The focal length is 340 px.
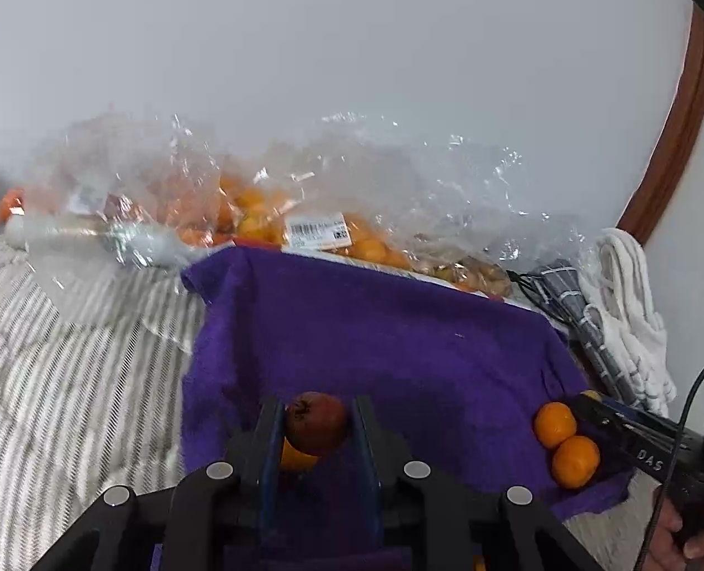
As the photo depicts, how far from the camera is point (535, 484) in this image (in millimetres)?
193

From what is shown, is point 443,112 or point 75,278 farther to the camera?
point 443,112

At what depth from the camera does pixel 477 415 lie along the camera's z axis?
23.0cm

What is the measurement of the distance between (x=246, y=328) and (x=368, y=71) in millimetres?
289

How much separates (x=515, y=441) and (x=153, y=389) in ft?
0.83

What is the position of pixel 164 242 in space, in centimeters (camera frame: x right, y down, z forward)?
(-13.3, -3.4, 21.9)

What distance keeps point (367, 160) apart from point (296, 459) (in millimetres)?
291

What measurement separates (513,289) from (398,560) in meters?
0.39

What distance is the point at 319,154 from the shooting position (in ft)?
1.06

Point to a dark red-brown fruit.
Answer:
[316, 426]

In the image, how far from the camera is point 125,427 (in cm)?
13.5

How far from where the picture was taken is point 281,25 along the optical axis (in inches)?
10.27

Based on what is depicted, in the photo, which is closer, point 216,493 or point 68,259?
point 216,493

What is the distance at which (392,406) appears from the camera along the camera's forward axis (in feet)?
0.69

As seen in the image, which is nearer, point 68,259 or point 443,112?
point 68,259

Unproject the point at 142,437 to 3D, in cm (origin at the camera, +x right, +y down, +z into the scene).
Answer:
(-10.4, 7.5, 13.5)

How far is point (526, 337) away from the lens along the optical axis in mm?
328

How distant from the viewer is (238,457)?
3.03 inches
